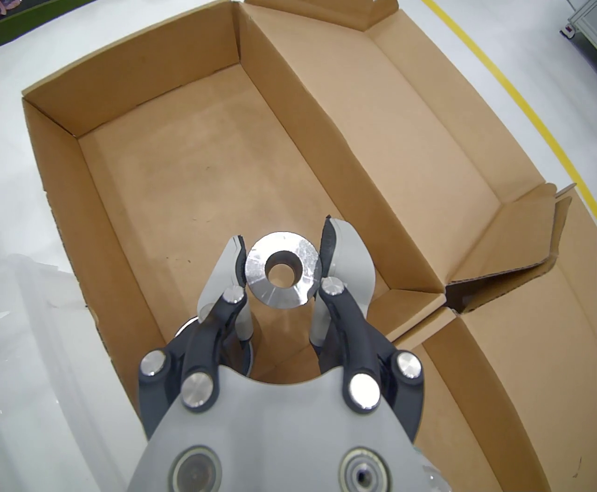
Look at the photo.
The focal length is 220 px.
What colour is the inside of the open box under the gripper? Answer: The inside of the box is brown.
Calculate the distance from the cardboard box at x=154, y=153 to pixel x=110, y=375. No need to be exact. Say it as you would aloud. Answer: Twenty centimetres
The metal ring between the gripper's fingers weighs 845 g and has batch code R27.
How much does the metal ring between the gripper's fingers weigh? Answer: The metal ring weighs 845 g.
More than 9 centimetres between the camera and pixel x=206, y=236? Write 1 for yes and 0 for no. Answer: 1
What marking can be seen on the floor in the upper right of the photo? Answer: There is a straight yellow stripe on the floor.
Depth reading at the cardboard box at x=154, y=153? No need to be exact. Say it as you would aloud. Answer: Twenty-three centimetres
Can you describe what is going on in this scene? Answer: A two-fingered gripper has a shiny metal ring between its fingers, above an open cardboard box. More cardboard is to the right, and part of a translucent plastic object is on the left. The floor around them is pale.
